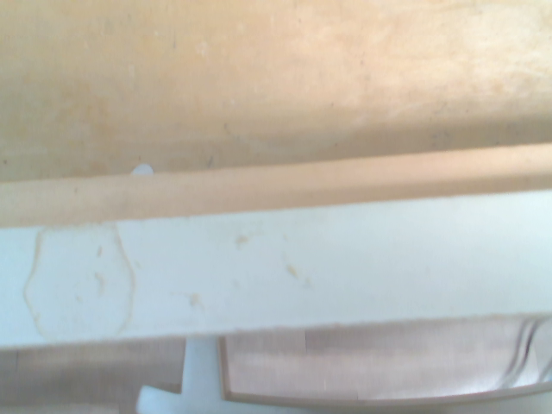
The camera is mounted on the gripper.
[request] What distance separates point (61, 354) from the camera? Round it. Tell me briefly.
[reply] The depth is 36 inches.
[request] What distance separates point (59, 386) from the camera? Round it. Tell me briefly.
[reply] The depth is 35 inches.
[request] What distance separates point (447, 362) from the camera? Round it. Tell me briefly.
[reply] The depth is 34 inches.
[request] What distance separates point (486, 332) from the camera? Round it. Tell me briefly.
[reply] The depth is 35 inches.
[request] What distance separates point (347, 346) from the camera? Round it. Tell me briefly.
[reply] The depth is 35 inches.
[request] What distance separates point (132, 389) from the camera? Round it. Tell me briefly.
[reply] The depth is 35 inches.
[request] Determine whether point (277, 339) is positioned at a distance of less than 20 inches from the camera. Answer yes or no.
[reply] no
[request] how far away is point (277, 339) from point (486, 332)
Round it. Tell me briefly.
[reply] Best guess: 14 inches.
